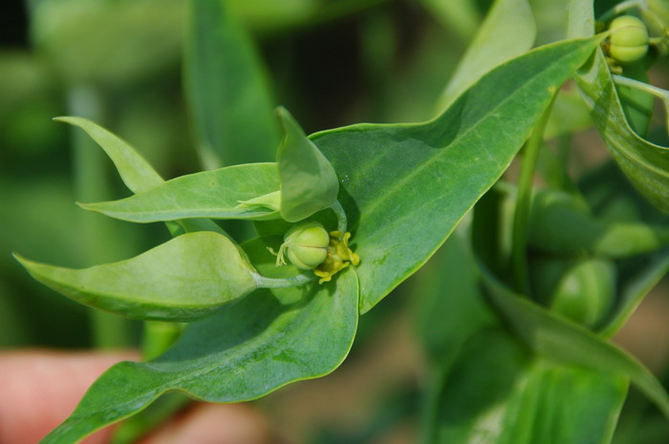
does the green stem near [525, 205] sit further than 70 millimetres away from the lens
Yes
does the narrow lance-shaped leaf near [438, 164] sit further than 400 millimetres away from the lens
No
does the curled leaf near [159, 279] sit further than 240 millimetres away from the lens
No
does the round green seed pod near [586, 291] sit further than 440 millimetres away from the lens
No
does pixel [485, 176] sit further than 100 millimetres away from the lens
Yes
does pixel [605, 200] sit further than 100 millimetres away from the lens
Yes
